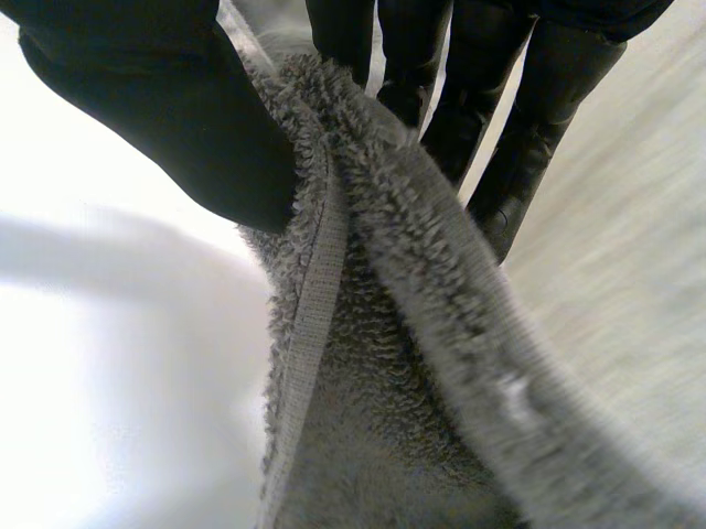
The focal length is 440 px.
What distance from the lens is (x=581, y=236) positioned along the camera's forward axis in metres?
0.557

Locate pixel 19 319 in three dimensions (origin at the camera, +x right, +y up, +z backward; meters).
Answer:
(-0.293, -0.052, -0.383)

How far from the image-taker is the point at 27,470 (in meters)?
0.302

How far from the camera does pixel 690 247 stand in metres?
0.503

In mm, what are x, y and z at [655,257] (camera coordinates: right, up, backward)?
(368, 4, -516)

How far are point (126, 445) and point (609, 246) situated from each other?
569 millimetres

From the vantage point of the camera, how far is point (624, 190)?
21.43 inches

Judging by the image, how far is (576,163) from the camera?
0.577 metres

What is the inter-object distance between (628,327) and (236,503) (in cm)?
47.4

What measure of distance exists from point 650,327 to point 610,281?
0.067m

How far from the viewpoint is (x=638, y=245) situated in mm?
527

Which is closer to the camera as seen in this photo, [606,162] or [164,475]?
[164,475]

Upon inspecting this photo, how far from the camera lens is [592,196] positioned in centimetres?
56.0

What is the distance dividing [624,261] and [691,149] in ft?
0.510

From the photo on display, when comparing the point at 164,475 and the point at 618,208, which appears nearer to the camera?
the point at 164,475

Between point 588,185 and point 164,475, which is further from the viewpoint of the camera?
point 588,185

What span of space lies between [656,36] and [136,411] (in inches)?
29.32

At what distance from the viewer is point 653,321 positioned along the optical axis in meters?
0.505

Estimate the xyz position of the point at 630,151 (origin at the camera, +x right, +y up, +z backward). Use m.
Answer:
(0.359, 0.140, -0.550)

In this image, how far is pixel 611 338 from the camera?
1.711 feet

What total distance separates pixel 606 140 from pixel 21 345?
686mm
